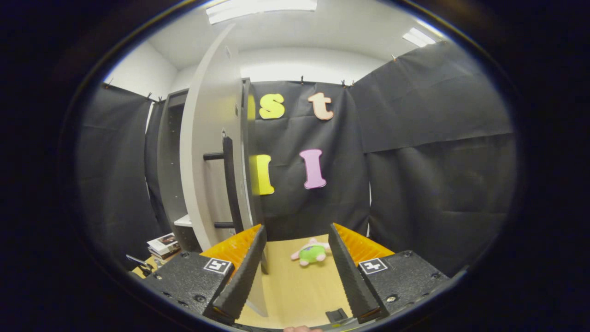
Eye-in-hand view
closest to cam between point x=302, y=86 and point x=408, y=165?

Point x=408, y=165.

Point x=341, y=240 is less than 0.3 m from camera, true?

Yes.

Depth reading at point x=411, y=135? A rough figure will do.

About 0.61 m.

